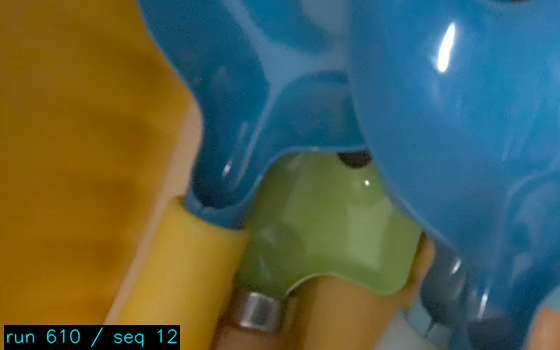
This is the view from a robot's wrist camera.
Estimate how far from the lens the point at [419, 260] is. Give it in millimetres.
104 mm.
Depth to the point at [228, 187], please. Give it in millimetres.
100 mm.
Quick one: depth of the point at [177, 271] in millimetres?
102 mm.
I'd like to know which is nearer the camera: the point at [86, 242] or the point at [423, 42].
The point at [423, 42].
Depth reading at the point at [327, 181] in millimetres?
110 mm.
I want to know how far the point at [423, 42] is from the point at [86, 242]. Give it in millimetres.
98 mm.
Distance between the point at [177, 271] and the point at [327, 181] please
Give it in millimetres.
37 mm.
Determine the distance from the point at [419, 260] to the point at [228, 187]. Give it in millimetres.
46 mm.
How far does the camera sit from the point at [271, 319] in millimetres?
110 mm.
